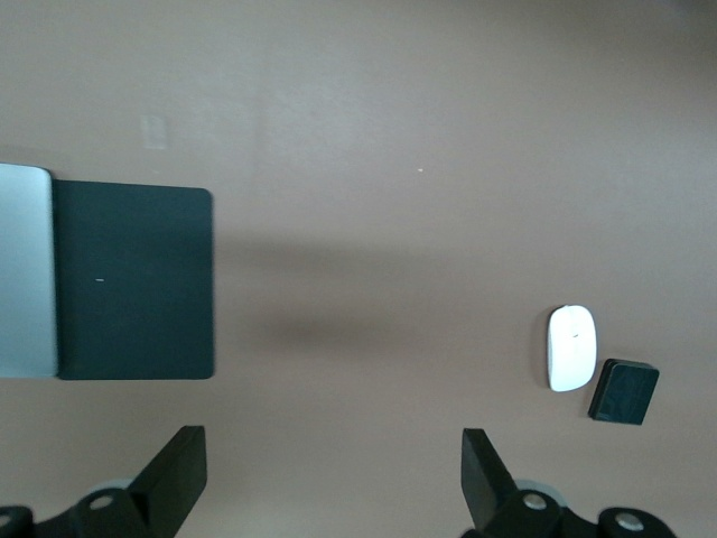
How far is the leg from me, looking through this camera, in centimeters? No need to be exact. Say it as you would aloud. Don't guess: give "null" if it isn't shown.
null
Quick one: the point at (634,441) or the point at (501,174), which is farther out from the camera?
the point at (634,441)
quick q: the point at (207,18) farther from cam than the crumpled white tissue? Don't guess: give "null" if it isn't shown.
null
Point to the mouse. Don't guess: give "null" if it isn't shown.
(570,346)
